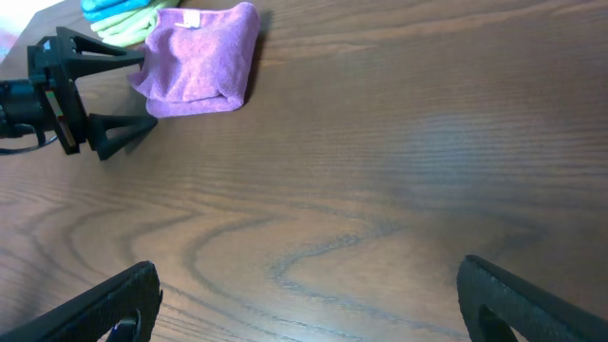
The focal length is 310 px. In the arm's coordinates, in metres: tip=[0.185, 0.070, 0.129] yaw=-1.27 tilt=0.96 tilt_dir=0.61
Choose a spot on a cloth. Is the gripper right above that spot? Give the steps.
Cloth: at (191, 79)
Going straight down, the gripper lands at: (382, 306)
Gap right in the picture ~ -0.175 m
Gap up in the picture ~ 0.229 m
Picture right, in the arm's axes = (cos(yaw), sin(yaw)) = (cos(-1.27), sin(-1.27)) = (0.296, -0.955)
Picture up, in the arm's axes = (-sin(yaw), cos(yaw)) = (0.955, 0.296)
Move = gap right * picture right + gap up * picture up = -0.175 * (0.296, -0.955) + 0.229 * (0.955, 0.296) = (0.167, 0.235) m
New position = tip + move = (0.185, 0.070) + (0.167, 0.235) = (0.352, 0.305) m
Distance to move = sqrt(0.167**2 + 0.235**2) = 0.288 m
Lined up (within 0.02 m)? 0.288 >= 0.02, so no
